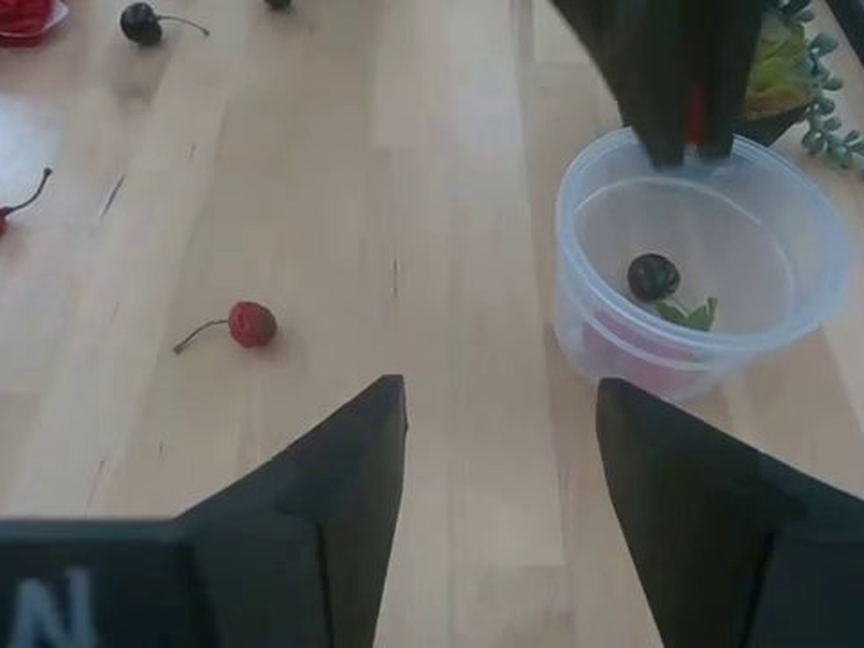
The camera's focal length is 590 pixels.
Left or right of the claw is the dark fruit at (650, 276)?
Right

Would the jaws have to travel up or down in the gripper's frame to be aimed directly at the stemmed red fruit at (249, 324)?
Down

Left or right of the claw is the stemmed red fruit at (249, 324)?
Left

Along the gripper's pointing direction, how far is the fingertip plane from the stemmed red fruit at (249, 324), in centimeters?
16.0 cm

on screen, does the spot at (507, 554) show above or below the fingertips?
Below

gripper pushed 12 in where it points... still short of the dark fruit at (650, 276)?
Nope

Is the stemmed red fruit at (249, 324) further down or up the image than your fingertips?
Up

